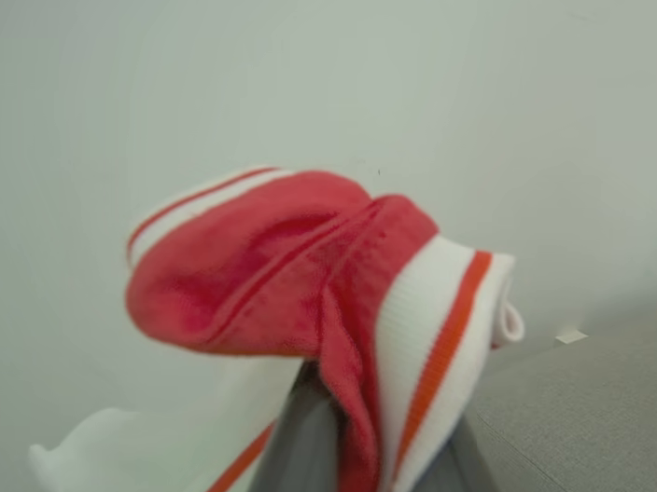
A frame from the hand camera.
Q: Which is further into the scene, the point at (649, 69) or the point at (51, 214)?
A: point at (649, 69)
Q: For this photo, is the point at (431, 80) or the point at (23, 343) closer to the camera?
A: point at (23, 343)
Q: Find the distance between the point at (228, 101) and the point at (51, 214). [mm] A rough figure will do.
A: 237
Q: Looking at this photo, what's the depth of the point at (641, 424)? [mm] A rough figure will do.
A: 517
